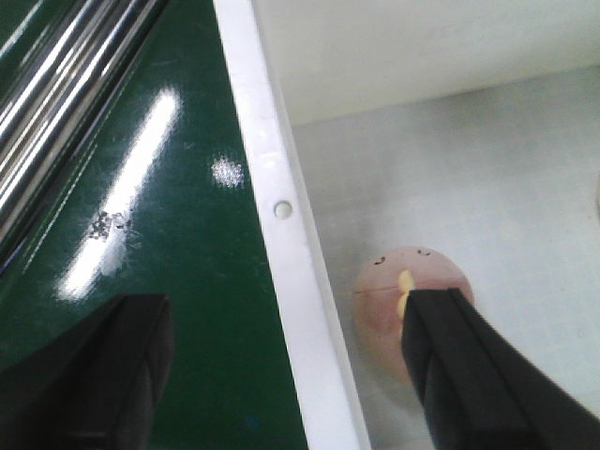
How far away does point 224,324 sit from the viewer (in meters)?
0.366

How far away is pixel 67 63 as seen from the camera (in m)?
0.428

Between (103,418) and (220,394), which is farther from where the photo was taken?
(220,394)

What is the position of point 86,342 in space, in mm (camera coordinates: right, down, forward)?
(-37, 26, 87)

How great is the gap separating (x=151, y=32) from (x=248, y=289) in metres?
0.260

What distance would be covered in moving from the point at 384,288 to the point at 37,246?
0.943 feet

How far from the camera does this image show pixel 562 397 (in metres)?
0.074

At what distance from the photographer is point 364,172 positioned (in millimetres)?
395

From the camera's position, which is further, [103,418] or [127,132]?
[127,132]

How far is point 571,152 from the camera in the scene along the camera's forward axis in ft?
1.280

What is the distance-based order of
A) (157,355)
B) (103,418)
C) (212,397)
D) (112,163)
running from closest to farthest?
1. (103,418)
2. (157,355)
3. (212,397)
4. (112,163)

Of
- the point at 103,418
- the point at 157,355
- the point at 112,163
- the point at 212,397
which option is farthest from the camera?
the point at 112,163

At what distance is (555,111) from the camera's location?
0.401m

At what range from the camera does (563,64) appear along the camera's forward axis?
0.402 meters

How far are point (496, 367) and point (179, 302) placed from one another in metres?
0.318

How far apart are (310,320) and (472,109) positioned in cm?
32.3

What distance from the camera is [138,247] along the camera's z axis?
383 mm

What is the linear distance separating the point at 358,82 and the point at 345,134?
54 millimetres

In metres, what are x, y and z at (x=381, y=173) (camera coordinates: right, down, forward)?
(0.080, -0.026, 0.394)

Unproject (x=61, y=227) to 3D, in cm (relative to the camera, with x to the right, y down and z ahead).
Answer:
(-19.0, 1.9, 39.2)

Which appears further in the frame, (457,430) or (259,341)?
(259,341)

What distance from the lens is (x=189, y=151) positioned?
0.405 meters

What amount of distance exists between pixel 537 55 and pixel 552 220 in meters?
0.135
